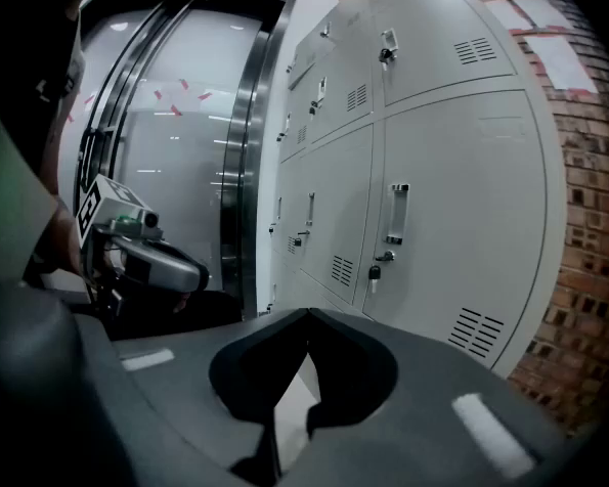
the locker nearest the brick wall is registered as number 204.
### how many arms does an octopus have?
eight

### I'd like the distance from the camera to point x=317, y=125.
43.9 cm.

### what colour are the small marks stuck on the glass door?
red

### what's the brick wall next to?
the brick wall is next to the metal lockers.

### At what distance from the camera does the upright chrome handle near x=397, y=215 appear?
24.2 cm.

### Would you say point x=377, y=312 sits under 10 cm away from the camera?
No.

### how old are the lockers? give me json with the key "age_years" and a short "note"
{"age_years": null, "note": "can't tell the lockers' age from the photo"}

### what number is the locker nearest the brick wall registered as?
it's registered as number 204.

